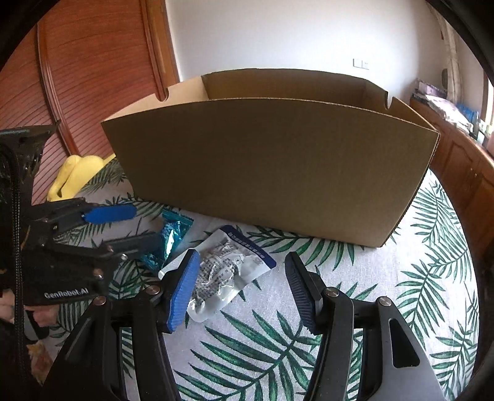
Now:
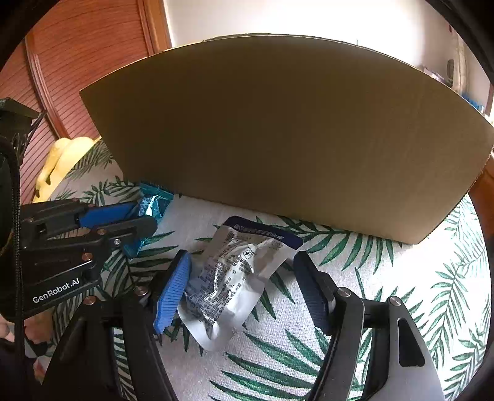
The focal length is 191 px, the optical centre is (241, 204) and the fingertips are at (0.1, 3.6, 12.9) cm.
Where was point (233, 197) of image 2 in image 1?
[221, 211]
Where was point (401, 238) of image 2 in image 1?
[361, 242]
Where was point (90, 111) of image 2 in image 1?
[112, 139]
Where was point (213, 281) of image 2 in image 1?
[209, 272]
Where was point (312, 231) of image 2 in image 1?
[280, 236]
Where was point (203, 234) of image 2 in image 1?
[196, 238]
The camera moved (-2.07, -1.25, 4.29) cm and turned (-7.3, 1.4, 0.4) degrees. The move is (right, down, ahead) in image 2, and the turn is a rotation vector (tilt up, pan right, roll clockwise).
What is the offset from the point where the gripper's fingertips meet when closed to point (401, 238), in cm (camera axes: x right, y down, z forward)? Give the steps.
Match in image 1: (361, 242)
Lens distortion: too large to triangulate
Depth by eye ≈ 11.0 cm
Right of the camera ≈ 12.7 cm
Down from the camera ≈ 2.7 cm
Offset = (right, down, depth) − fingertips = (12.7, 2.7, 11.0) − (0.1, 3.6, 12.9) = (12.6, -0.9, -1.9) cm
Between the fingers? no
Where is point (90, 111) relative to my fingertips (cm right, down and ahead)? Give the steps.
Match in image 1: (112, 139)
Lens distortion: too large to triangulate
Depth by eye ≈ 10.9 cm
Right of the camera ≈ -12.9 cm
Down from the camera ≈ -8.0 cm
Offset = (right, down, depth) − fingertips = (-12.9, -8.0, 10.9) − (0.1, 3.6, 12.9) = (-13.0, -11.6, -2.0) cm
Between the fingers? no
